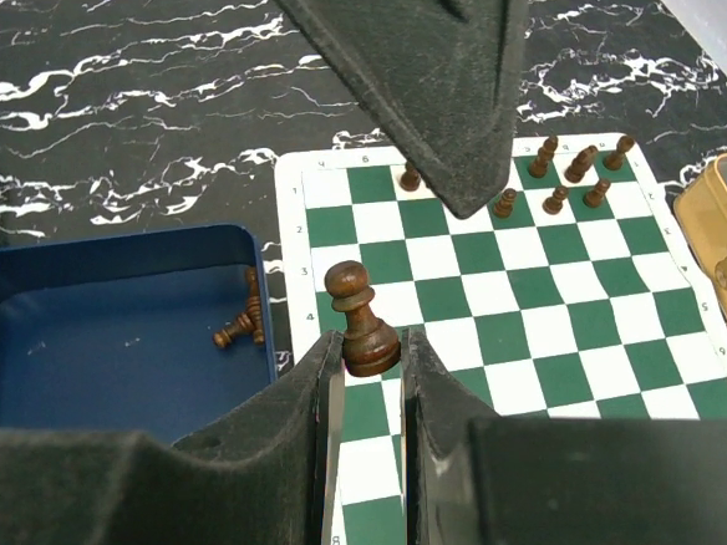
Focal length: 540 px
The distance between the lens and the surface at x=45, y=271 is 0.368 meters.
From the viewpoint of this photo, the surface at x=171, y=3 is 0.540 meters away.
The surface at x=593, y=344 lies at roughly 0.390 meters from the camera.
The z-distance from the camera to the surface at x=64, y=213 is 0.421 meters.
